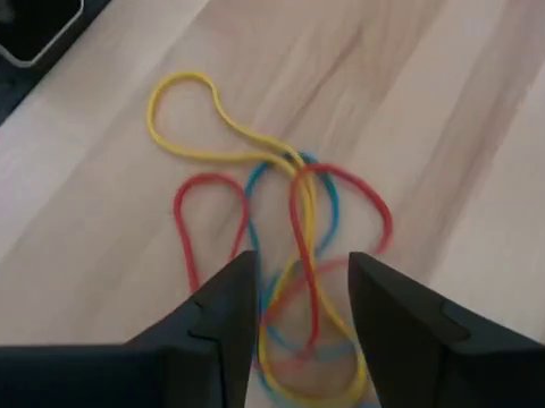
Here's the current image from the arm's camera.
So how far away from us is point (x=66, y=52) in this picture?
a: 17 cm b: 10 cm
a: 17 cm

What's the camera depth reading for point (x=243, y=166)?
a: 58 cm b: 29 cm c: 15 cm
c: 15 cm

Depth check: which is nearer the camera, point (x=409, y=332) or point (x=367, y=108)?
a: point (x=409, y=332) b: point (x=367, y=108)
a: point (x=409, y=332)

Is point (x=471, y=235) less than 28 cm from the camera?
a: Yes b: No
a: Yes

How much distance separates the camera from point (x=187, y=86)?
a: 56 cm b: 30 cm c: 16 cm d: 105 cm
c: 16 cm

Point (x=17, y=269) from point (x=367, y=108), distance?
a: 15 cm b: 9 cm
a: 15 cm

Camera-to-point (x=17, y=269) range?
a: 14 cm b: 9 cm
a: 14 cm

